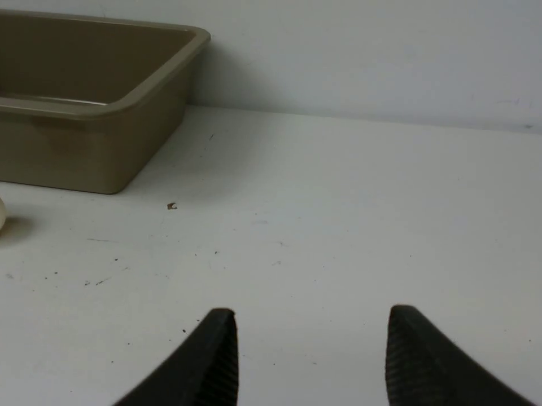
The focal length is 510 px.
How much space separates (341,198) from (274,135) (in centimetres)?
14.0

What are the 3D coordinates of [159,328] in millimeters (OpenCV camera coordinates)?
(-68, 76, 312)

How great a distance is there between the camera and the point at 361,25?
541 mm

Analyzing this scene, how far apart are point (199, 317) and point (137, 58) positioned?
35.2 centimetres

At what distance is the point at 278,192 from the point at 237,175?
4.6 centimetres

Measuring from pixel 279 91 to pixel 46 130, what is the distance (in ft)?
0.935

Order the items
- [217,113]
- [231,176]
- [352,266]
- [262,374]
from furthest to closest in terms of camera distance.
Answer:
[217,113]
[231,176]
[352,266]
[262,374]

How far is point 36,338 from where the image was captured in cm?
30.4

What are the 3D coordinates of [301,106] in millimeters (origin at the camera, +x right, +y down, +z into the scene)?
(36, -115, 605)

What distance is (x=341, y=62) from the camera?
56.7 cm

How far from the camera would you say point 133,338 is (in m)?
0.305

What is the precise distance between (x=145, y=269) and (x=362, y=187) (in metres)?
0.209

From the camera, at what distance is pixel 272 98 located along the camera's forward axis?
605 mm

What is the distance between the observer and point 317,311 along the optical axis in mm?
327

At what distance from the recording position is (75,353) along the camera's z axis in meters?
0.294

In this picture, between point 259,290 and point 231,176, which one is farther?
point 231,176

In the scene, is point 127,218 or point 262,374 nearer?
point 262,374

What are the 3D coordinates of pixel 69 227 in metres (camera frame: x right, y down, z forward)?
(-0.153, 0.019, 0.395)

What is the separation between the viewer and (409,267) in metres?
0.367

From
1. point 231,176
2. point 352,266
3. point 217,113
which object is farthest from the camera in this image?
point 217,113

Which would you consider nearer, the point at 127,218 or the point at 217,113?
the point at 127,218

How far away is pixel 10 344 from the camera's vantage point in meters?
0.299

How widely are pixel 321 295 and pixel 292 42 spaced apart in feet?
1.073
